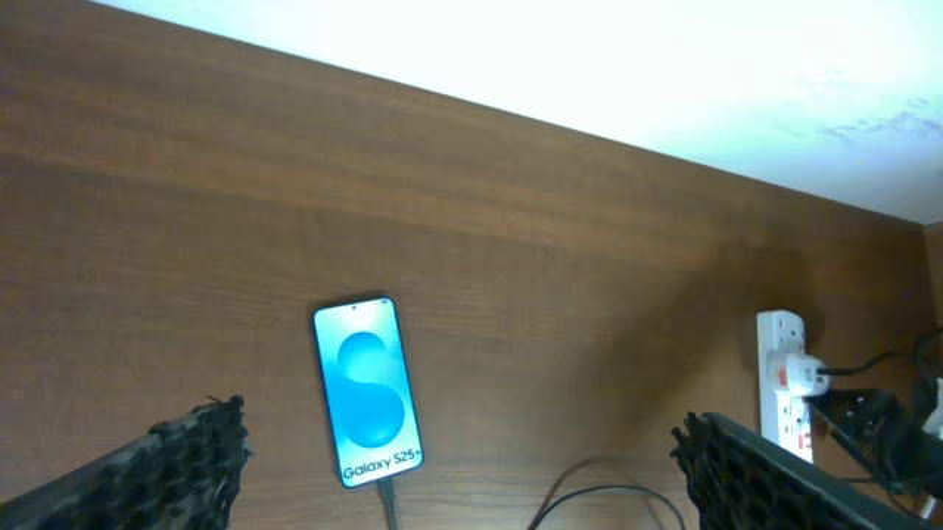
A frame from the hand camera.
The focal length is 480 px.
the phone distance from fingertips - 35.5 cm
